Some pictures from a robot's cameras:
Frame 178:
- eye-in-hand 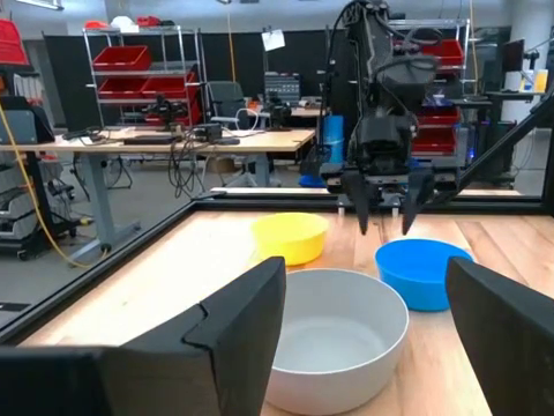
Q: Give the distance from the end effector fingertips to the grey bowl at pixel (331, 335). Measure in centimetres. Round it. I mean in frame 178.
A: 30 centimeters
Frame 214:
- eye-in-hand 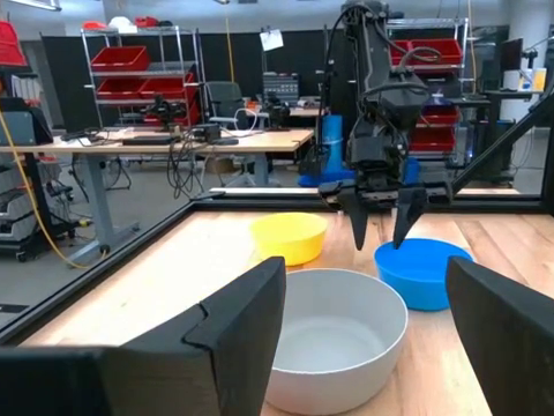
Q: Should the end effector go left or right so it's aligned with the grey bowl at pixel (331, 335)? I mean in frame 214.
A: left
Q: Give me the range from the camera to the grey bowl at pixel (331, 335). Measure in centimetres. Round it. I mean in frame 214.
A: 39 centimeters
